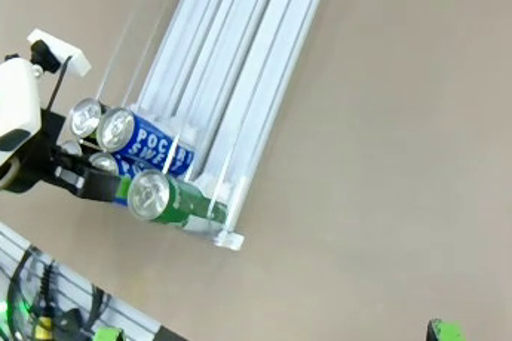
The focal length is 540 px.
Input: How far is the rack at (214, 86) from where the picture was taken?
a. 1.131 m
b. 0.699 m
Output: b.
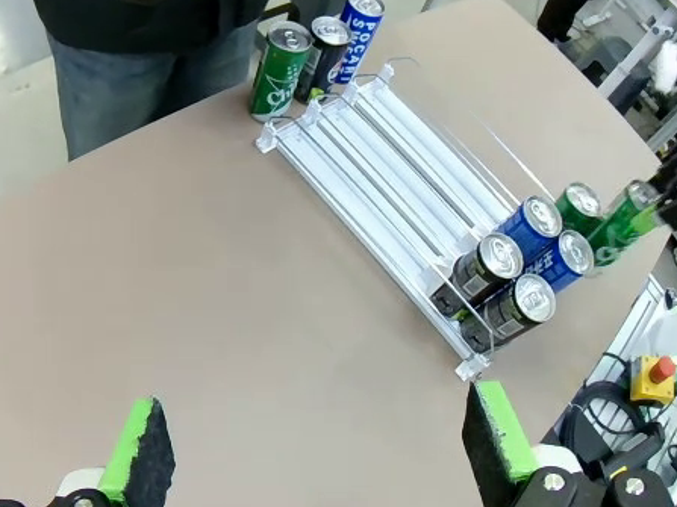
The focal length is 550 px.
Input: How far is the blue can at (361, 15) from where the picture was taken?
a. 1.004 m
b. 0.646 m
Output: b.
